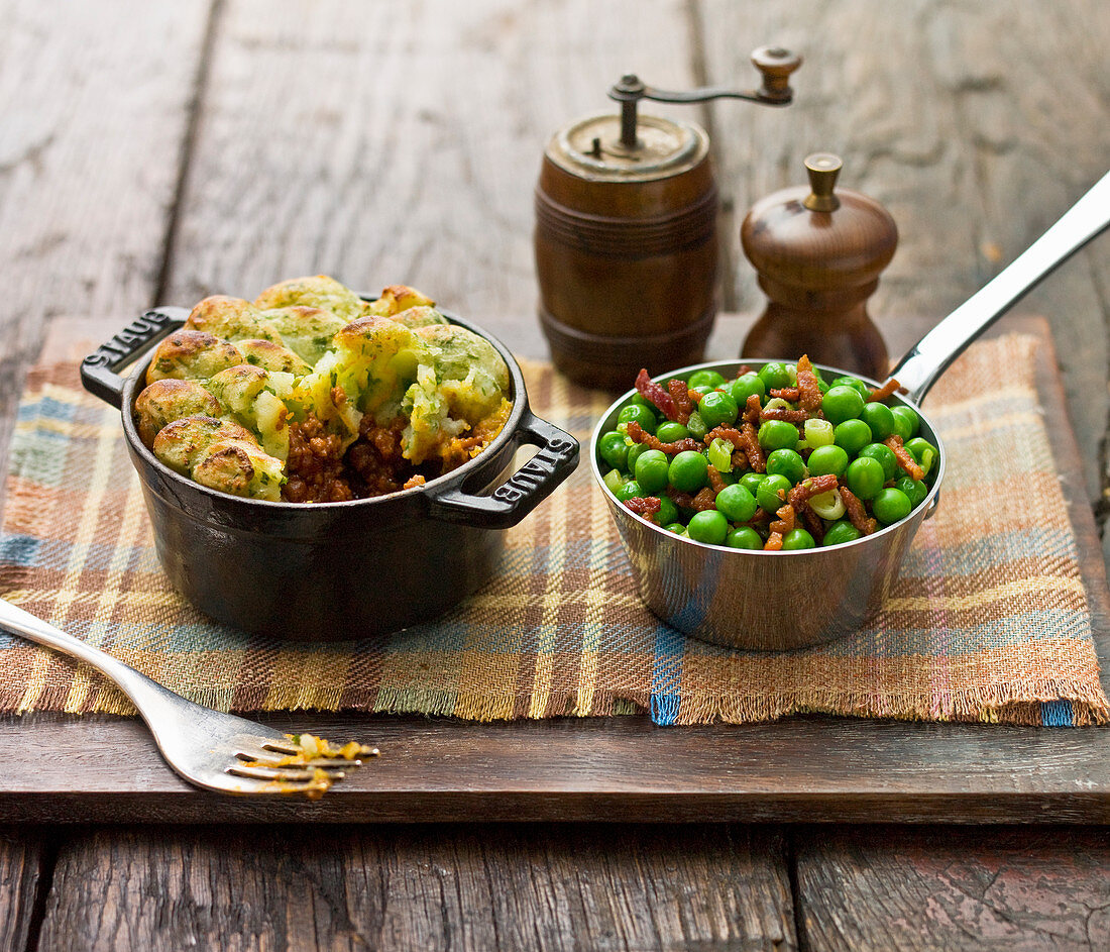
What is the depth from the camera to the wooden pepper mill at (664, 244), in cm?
108.4
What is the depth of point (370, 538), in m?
0.979
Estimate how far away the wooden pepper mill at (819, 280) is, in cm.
107.0
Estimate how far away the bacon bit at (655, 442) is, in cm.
100.0
